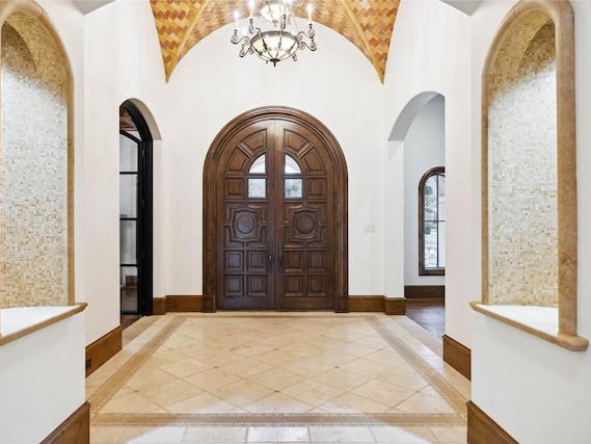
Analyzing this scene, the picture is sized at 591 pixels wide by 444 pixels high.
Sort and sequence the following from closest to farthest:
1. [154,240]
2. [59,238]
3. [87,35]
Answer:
[59,238], [87,35], [154,240]

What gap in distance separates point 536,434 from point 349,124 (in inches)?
186

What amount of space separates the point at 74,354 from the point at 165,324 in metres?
2.89

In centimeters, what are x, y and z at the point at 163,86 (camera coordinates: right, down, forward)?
(-190, -194, 563)

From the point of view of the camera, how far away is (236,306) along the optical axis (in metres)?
5.81

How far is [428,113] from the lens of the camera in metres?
6.96

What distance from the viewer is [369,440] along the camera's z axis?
2.32 m

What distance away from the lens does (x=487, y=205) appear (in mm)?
2245

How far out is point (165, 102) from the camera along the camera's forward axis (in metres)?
5.71

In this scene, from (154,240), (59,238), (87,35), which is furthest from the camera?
(154,240)

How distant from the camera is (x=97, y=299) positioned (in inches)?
139

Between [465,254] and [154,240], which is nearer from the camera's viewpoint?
[465,254]

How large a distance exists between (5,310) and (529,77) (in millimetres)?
3065

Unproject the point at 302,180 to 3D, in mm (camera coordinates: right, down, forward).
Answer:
(104, -611, 5836)

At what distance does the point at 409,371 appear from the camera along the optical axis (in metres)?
3.44

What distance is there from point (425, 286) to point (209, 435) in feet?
17.6

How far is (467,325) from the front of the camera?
3335mm

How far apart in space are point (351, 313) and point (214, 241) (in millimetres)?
2232

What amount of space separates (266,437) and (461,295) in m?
2.07

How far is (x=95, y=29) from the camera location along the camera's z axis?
3456 millimetres

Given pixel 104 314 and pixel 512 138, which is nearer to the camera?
pixel 512 138

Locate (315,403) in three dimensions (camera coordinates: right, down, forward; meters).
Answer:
(0.14, 1.27, 2.77)

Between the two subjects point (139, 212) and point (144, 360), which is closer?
point (144, 360)
